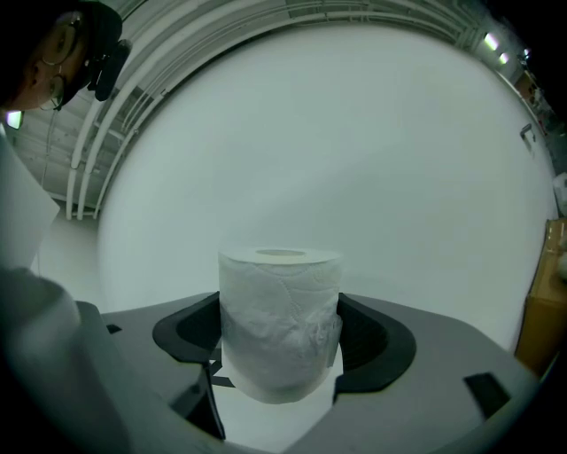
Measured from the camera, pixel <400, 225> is 164 mm away.
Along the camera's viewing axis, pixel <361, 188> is 187 mm out.
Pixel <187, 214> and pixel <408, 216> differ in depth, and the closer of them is pixel <408, 216>.
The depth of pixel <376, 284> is 163 mm.
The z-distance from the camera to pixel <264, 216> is 222 mm.
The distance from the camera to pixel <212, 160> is 279 mm.
